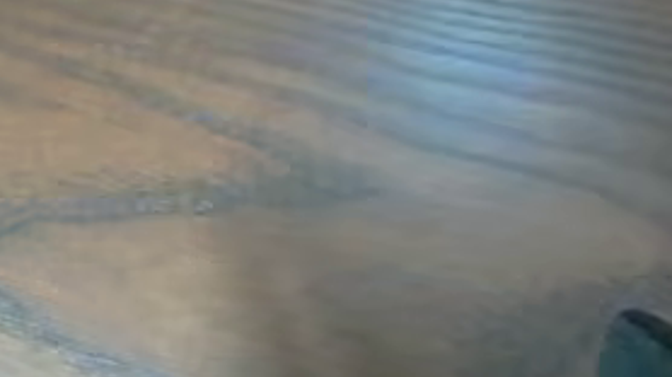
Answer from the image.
Looking through the camera, pixel (27, 37) is about 21 centimeters away.
Going straight from pixel (474, 90) to pixel (308, 1) covers 5 centimeters.
Pixel (182, 42) is at a depth of 21 centimeters.
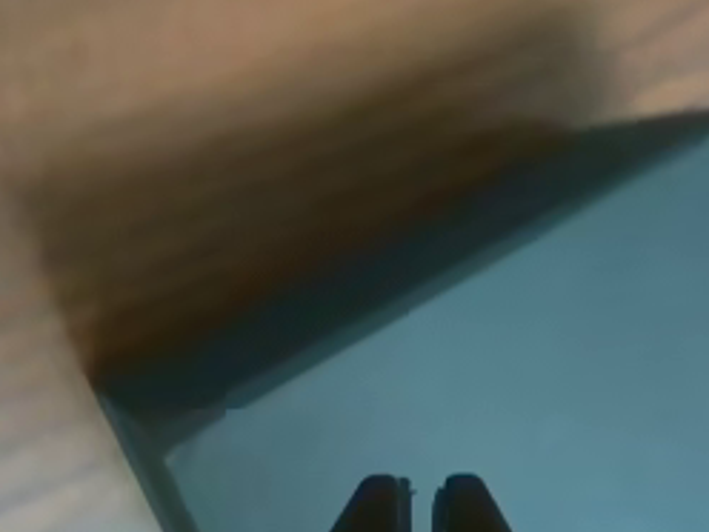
Looking through the camera, pixel (653, 441) is about 27 centimeters away.
Going straight from pixel (313, 273) to pixel (458, 413) covers 9 centimeters.
Pixel (72, 287) is at a depth of 28 centimeters.
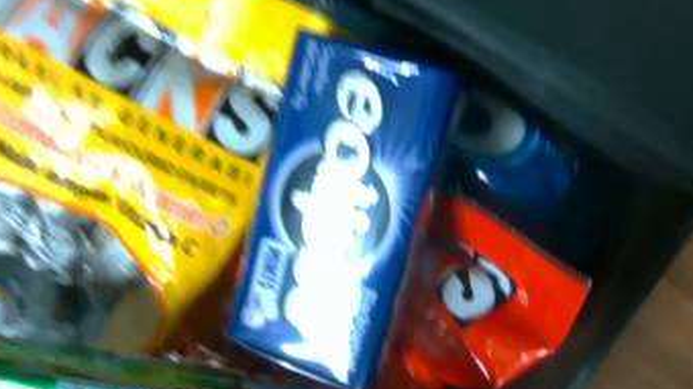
Looking through the camera, pixel (435, 318) is about 17 centimeters away.
Going straight from pixel (212, 345) to pixel (665, 208) covers 12 centimeters.
Pixel (665, 208) is at a depth of 13 centimeters.
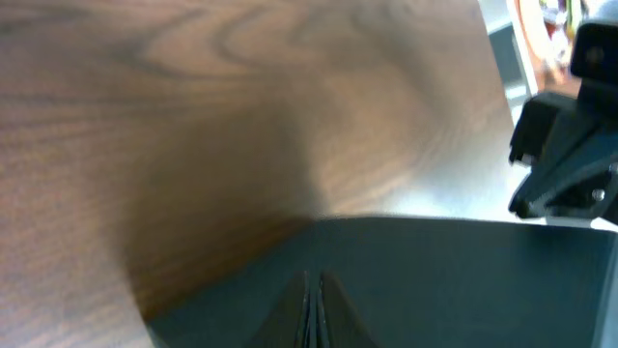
Looking through the camera, pixel (75, 300) is about 23 centimeters away.
Going straight from pixel (314, 51) to pixel (374, 78) covers 12 centimeters.
Pixel (558, 96) is at a depth of 22 centimeters.
